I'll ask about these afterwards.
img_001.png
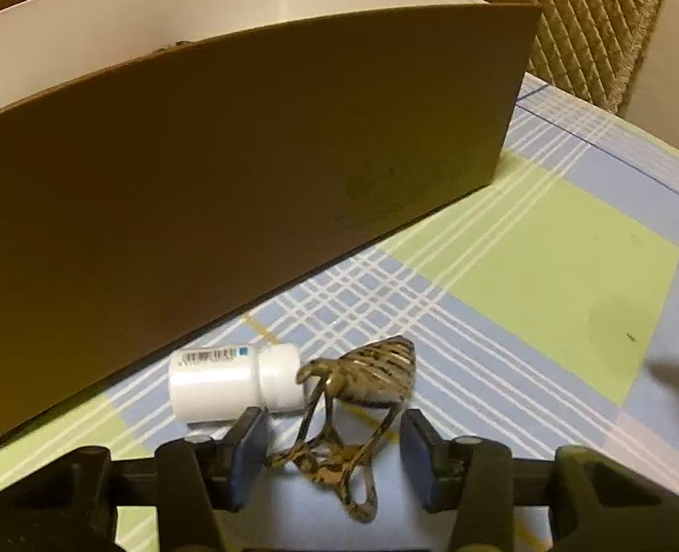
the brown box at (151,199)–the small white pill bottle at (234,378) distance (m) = 0.065
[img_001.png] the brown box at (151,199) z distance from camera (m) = 0.142
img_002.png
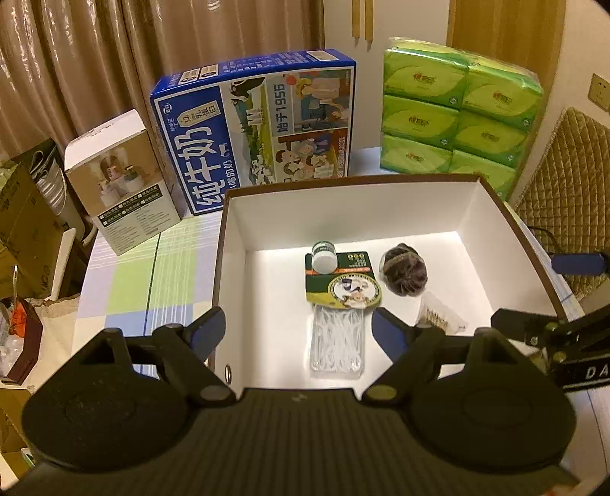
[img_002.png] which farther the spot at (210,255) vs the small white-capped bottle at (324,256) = spot at (210,255)
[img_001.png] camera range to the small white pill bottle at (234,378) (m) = 0.158
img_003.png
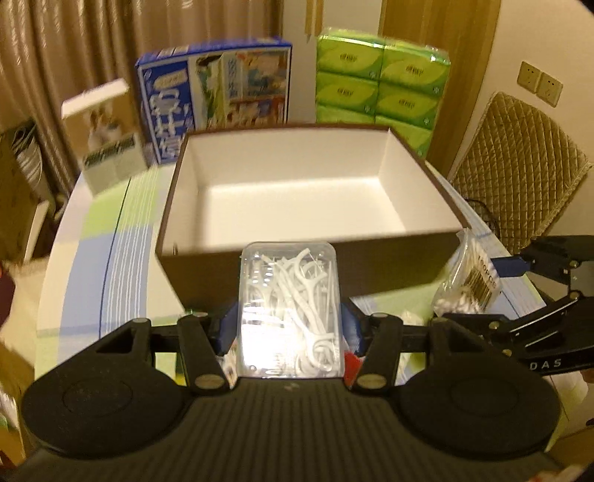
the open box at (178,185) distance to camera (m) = 0.318
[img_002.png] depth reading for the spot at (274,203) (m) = 0.343
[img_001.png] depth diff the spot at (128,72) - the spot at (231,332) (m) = -0.092
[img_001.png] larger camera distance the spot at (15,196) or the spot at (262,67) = spot at (262,67)
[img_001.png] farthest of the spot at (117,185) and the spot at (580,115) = spot at (580,115)
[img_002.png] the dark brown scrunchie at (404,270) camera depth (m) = 0.326
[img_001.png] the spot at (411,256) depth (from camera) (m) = 0.240
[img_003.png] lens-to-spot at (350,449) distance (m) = 0.040
